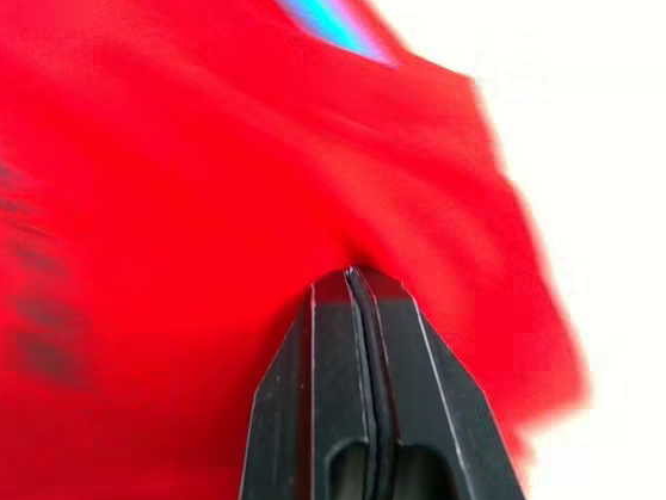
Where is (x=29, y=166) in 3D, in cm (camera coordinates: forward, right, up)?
(9.8, -6.6, 1.8)

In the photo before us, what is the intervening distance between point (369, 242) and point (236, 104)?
43 mm

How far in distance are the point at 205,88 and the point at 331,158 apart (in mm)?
33

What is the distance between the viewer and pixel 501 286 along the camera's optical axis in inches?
3.96

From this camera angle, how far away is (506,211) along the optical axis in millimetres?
106

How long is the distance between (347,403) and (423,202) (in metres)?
0.057

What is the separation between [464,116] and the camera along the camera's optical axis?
0.113 m

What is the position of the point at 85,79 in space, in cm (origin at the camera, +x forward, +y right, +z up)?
(10.4, -5.7, 3.9)

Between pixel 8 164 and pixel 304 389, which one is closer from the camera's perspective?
pixel 304 389

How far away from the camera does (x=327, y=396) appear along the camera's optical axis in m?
0.061

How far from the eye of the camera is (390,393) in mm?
62

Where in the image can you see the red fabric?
[155,166]

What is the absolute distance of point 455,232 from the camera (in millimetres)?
104

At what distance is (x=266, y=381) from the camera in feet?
0.215

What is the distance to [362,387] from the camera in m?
0.063

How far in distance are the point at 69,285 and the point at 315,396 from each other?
0.190 ft

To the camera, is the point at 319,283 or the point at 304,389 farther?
the point at 319,283
